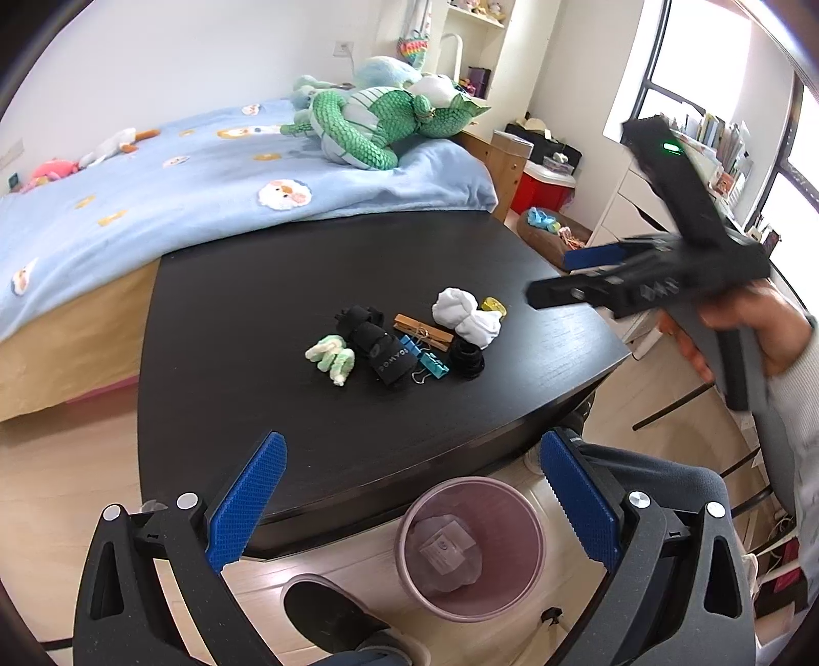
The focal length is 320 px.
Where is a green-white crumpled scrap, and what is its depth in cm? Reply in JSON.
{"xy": [333, 358], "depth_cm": 26.0}
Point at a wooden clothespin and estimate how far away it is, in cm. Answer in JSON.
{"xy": [422, 332], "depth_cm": 31.5}
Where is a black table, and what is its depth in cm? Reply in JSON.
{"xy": [255, 318], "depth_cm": 30.0}
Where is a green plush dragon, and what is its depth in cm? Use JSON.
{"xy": [379, 122], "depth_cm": 47.8}
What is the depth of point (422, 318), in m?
0.343
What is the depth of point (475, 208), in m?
0.573
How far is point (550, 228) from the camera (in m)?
1.300
